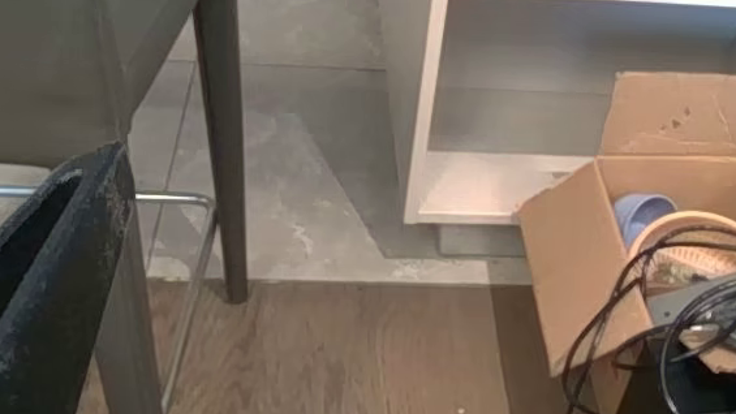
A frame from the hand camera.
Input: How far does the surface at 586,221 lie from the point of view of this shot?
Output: 1.02 m.
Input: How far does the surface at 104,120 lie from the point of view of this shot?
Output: 0.50 m.
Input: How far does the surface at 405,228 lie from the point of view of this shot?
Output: 1.30 m.
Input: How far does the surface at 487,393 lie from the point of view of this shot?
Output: 1.07 m.
